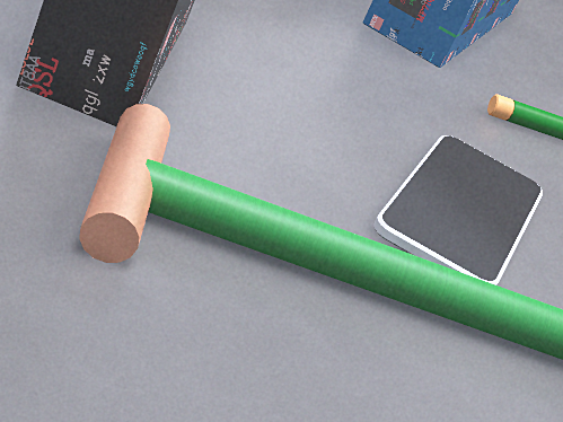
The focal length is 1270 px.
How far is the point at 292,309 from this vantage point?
0.608m

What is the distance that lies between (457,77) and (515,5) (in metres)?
0.192

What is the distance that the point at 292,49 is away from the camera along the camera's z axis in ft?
2.826

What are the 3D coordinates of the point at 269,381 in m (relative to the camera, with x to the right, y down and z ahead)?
(-0.005, 0.074, 0.556)

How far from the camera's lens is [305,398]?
1.824ft

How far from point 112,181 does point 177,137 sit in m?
0.114

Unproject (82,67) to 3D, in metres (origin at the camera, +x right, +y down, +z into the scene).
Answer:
(-0.104, -0.075, 0.671)

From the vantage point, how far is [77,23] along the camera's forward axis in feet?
2.161

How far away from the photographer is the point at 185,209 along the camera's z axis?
2.022 ft

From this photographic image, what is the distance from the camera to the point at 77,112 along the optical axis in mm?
683

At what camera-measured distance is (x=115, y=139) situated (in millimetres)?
636

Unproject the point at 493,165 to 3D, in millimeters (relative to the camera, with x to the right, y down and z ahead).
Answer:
(136, -29, 811)

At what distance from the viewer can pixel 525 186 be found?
2.635 ft

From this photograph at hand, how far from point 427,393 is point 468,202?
18.9cm

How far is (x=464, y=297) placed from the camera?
25.08 inches
